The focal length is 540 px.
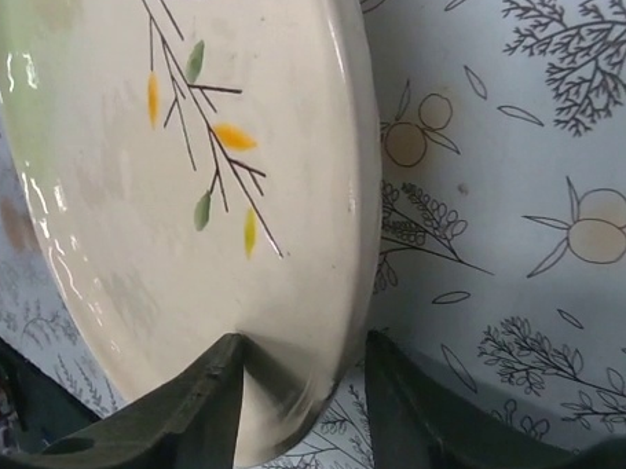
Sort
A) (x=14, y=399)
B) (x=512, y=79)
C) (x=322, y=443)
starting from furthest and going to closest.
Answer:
1. (x=14, y=399)
2. (x=322, y=443)
3. (x=512, y=79)

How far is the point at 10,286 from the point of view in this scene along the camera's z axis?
39.7cm

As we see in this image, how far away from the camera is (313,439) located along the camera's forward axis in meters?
0.184

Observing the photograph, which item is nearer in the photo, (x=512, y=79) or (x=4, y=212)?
(x=512, y=79)

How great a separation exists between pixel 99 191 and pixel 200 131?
7.3 centimetres

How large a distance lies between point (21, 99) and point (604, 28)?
221 millimetres

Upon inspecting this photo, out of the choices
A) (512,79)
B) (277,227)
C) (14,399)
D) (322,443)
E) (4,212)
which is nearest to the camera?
(512,79)

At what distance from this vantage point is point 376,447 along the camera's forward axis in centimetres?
11.7

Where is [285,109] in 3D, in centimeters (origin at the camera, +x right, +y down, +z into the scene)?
(-0.6, -2.7, 12.1)

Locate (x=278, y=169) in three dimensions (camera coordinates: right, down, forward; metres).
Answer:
(-0.008, -0.015, 0.129)

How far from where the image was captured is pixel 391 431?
0.311 ft

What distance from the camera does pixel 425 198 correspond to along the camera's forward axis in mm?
130

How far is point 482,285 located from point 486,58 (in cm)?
4.9

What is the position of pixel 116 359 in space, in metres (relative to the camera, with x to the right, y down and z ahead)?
(-0.081, 0.052, 0.219)

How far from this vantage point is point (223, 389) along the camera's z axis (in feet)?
0.347

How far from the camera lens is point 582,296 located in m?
0.109

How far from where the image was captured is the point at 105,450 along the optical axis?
2.63 inches

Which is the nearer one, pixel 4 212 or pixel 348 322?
pixel 348 322

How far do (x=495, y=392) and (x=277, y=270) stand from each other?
61 mm

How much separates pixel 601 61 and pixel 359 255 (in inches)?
2.20

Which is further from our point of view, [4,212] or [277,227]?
[4,212]

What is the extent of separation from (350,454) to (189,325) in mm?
67

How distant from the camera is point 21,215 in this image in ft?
1.110
